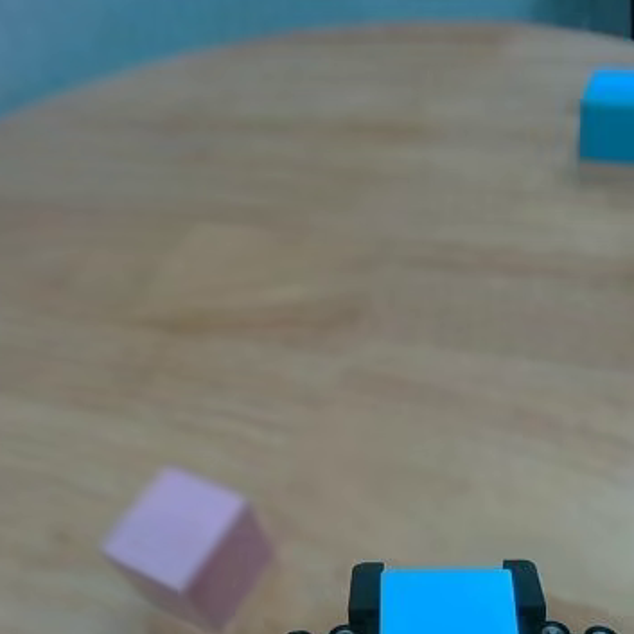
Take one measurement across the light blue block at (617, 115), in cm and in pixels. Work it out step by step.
True size ≈ 4.0 cm
Edges: (615, 160), (620, 70)
Apparent size = √((620 - 615)² + (160 - 70)²) = 90 px
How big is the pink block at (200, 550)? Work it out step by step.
True size ≈ 4.0 cm
Edges: (133, 505), (251, 584)
Apparent size = √((251 - 133)² + (584 - 505)²) = 142 px
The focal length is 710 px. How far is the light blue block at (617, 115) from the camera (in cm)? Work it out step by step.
Distance = focal length × true size / apparent size = 710 × 4.0 / 90 = 31.6 cm
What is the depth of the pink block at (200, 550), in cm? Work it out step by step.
Distance = focal length × true size / apparent size = 710 × 4.0 / 142 = 20.0 cm
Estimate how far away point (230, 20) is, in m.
0.611
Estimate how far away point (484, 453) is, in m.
0.231
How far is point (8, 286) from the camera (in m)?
0.332
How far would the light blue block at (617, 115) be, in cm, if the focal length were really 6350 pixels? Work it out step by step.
Distance = focal length × true size / apparent size = 6350 × 4.0 / 90 = 282.2 cm
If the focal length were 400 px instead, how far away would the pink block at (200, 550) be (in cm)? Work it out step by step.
Distance = focal length × true size / apparent size = 400 × 4.0 / 142 = 11.3 cm
